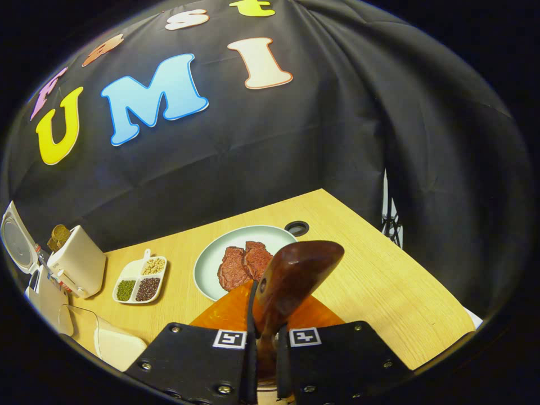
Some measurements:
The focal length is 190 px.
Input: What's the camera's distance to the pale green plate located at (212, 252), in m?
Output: 0.340 meters
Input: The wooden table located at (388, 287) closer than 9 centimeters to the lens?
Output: no
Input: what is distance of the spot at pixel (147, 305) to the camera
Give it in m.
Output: 0.233 meters
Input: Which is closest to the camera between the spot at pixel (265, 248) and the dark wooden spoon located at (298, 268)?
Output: the dark wooden spoon located at (298, 268)
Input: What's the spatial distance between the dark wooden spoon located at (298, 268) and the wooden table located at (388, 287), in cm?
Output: 24.6 centimeters
